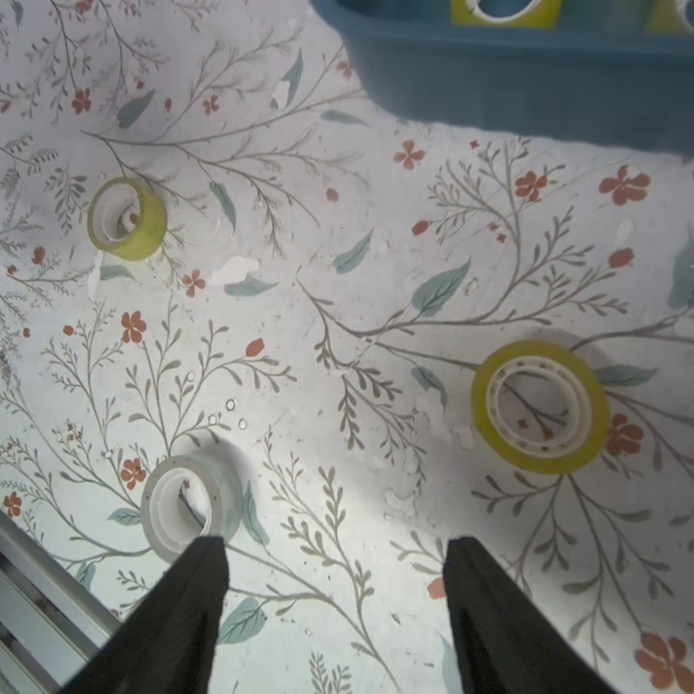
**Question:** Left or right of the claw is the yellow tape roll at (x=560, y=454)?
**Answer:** right

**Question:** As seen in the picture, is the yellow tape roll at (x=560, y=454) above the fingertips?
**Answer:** yes

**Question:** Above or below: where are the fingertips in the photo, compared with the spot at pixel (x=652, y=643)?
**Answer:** above

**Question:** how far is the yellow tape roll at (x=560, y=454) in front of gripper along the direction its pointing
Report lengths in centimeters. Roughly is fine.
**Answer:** approx. 5 cm

